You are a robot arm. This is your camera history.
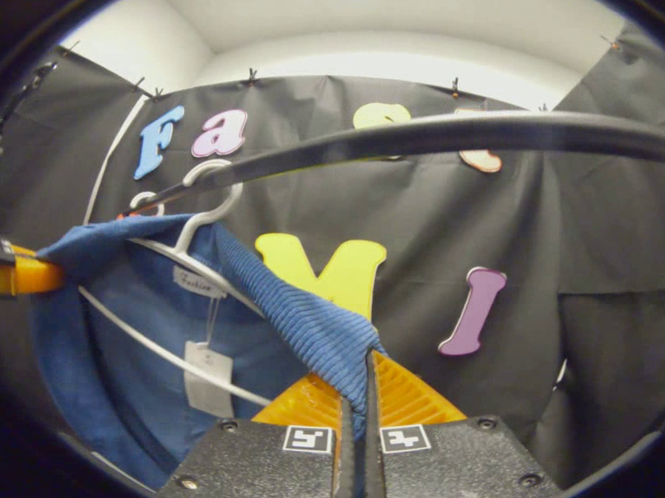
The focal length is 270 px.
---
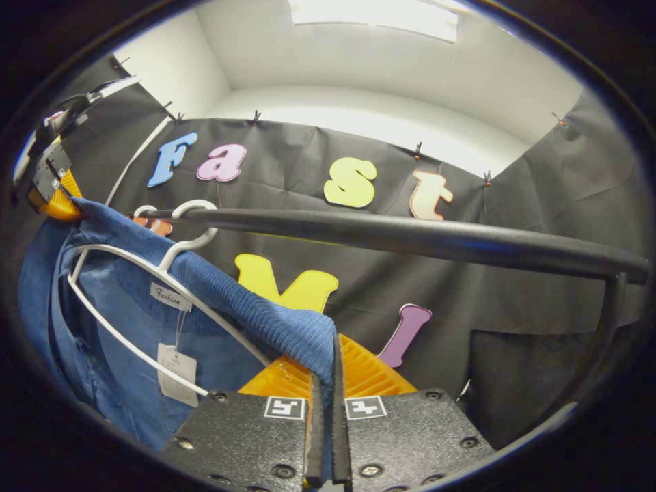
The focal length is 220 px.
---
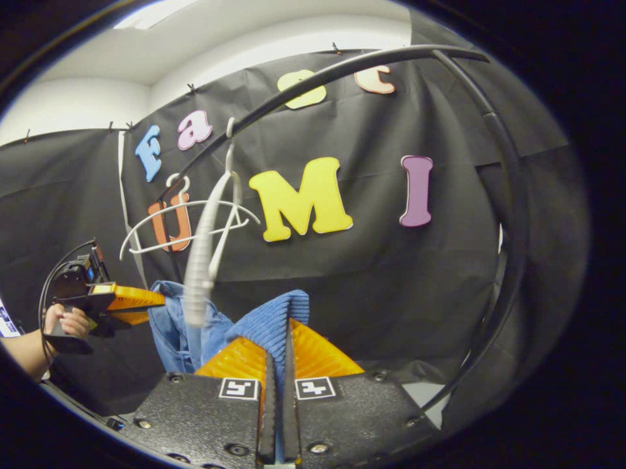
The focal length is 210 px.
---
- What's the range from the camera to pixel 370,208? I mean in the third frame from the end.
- Estimated at 69.8 cm.
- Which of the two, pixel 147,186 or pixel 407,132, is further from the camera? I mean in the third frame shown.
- Pixel 147,186 is farther.
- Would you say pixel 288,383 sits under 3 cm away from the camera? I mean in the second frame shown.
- no
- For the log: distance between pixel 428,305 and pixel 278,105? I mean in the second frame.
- Roughly 219.5 cm in a straight line.
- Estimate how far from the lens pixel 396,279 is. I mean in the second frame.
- I'd say 69.6 cm.
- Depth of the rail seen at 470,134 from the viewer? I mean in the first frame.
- Its depth is about 7.8 cm.
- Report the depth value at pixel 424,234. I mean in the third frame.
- It's roughly 71.9 cm from the lens.
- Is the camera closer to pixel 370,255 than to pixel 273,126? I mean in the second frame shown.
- yes
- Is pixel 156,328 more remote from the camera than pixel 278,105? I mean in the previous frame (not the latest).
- no
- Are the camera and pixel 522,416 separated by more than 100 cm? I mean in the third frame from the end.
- no
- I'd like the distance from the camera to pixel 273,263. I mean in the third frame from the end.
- I'd say 69.1 cm.
